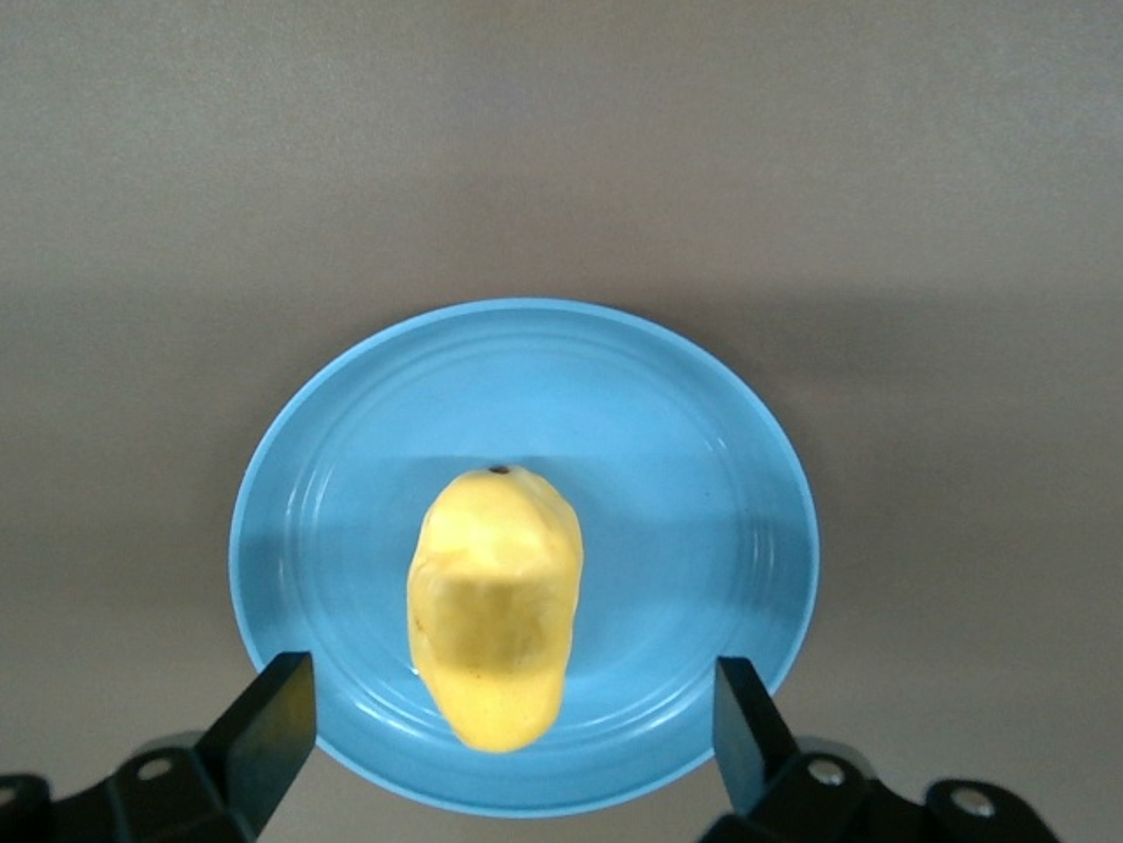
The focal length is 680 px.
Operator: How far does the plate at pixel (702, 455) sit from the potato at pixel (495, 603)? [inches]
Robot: The actual distance between the potato at pixel (495, 603) and the plate at pixel (702, 455) is close to 3.5 inches.
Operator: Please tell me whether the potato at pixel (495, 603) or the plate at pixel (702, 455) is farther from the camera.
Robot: Of the potato at pixel (495, 603) and the plate at pixel (702, 455), the one with the larger depth is the plate.
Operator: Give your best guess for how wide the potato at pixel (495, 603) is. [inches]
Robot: For the potato at pixel (495, 603), the width is 2.0 inches.
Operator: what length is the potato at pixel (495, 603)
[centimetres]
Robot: Physically, the potato at pixel (495, 603) is about 8.6 centimetres in length.
